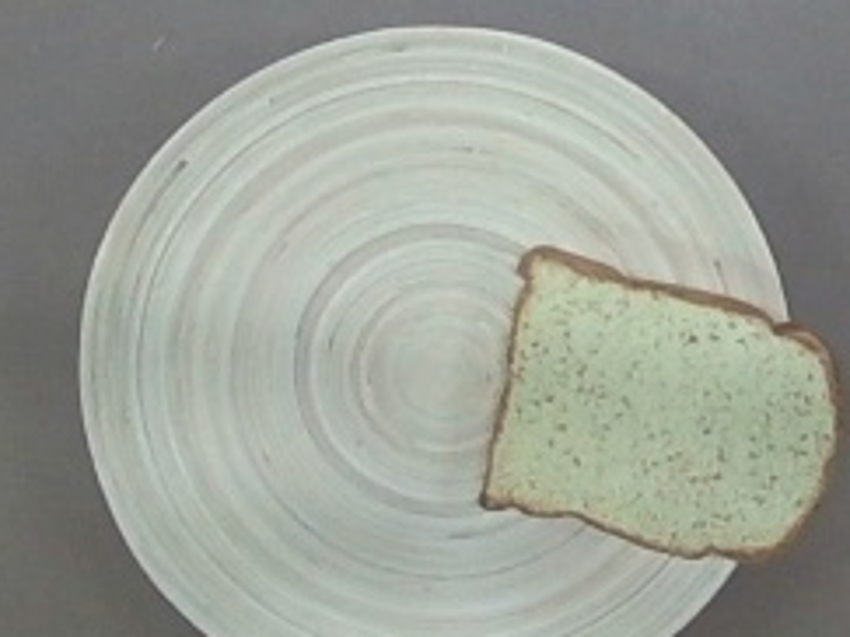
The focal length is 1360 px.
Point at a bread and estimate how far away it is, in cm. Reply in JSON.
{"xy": [669, 414], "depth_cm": 56.2}
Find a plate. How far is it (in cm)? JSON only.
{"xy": [306, 274], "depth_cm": 58.6}
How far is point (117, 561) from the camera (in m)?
0.623
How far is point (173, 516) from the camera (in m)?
0.586
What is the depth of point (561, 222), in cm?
58.0
